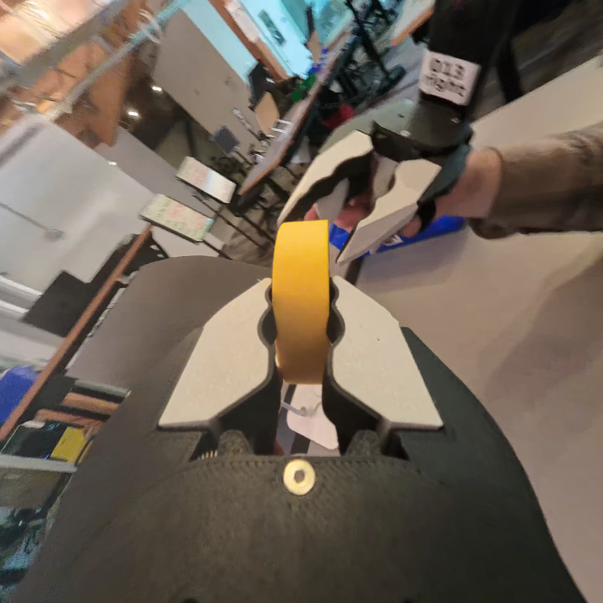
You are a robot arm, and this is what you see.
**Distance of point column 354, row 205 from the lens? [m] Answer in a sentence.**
Relative to the camera, point column 354, row 205 sits at a depth of 0.233 m.

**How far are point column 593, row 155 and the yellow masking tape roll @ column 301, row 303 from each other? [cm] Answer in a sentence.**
Taking depth into account, point column 593, row 155 and the yellow masking tape roll @ column 301, row 303 are 31.5 cm apart.

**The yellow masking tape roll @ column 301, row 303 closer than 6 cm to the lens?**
No.

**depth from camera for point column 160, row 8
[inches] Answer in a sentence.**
The camera is separated from point column 160, row 8 by 181.7 in.

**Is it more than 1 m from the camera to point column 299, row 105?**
Yes.

